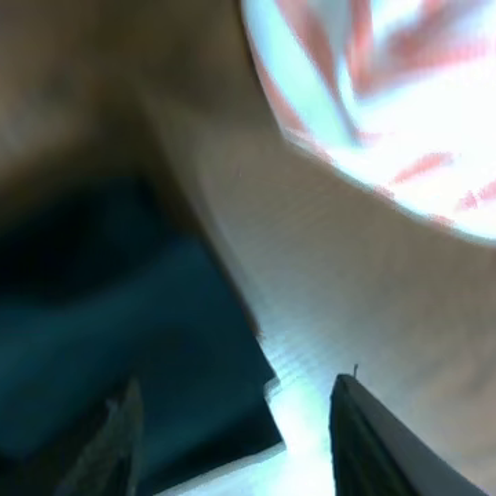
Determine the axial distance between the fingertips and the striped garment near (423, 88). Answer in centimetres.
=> 6.0 centimetres in the pointing direction.
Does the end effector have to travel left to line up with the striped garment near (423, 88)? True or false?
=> False
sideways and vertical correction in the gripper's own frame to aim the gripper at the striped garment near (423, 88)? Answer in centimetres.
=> It's 5.2 centimetres right and 5.9 centimetres up in the gripper's frame.
